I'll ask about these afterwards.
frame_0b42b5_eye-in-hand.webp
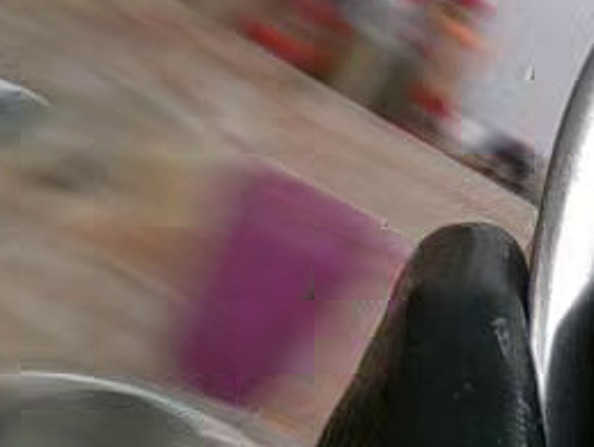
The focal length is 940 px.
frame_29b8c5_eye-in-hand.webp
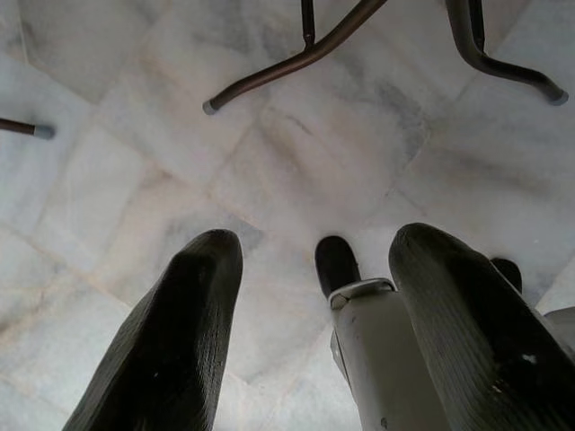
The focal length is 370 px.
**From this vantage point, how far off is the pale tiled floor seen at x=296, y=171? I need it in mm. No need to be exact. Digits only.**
677

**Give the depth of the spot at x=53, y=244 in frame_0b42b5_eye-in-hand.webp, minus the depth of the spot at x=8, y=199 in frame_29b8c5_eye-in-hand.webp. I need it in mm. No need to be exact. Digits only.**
-261

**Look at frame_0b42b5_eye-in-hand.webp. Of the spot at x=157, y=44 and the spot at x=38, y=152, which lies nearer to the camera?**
spot at x=38, y=152

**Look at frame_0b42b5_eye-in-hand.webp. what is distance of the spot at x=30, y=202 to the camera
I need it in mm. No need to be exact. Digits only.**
470

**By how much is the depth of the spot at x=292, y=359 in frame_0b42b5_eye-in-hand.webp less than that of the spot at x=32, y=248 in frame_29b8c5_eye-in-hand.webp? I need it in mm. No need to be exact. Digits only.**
309

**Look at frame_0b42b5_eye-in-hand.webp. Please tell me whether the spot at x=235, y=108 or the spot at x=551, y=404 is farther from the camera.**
spot at x=235, y=108

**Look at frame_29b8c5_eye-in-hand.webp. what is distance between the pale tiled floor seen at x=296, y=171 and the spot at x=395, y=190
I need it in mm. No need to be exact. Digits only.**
182

